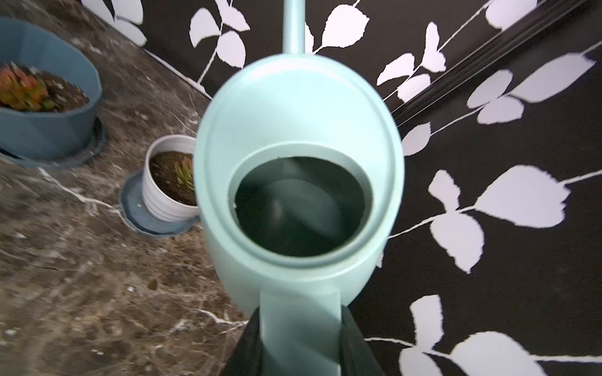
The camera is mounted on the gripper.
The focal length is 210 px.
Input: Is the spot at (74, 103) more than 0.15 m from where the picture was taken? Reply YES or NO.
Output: YES.
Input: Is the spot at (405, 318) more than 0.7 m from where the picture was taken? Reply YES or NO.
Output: NO.
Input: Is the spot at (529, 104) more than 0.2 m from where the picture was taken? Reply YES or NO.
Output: YES.
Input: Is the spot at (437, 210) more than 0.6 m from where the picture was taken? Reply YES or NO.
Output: NO.
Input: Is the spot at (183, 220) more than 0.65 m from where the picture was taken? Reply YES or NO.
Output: NO.
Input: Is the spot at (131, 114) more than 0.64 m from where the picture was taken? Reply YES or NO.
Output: NO.
